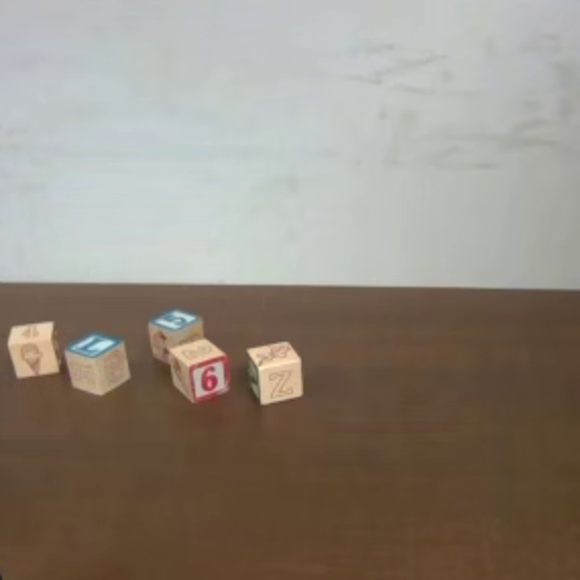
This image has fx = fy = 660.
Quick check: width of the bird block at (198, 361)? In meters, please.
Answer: It's about 0.040 m across.
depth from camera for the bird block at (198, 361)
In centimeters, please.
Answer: I'd estimate 44.7 cm.
